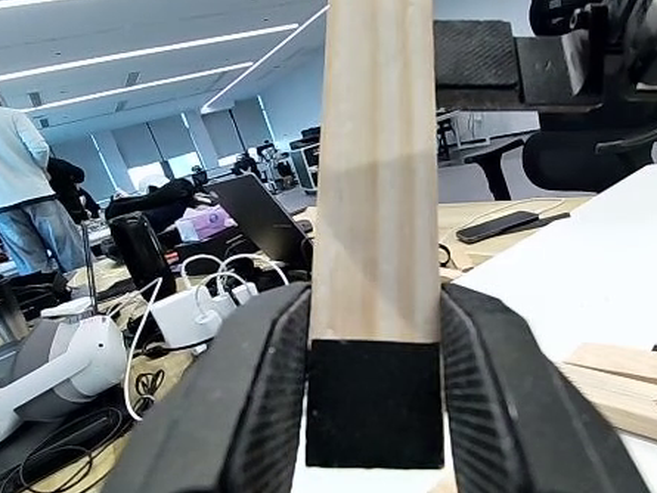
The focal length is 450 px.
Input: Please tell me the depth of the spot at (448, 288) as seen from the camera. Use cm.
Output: 9.2
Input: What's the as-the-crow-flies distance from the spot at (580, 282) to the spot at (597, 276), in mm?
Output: 23
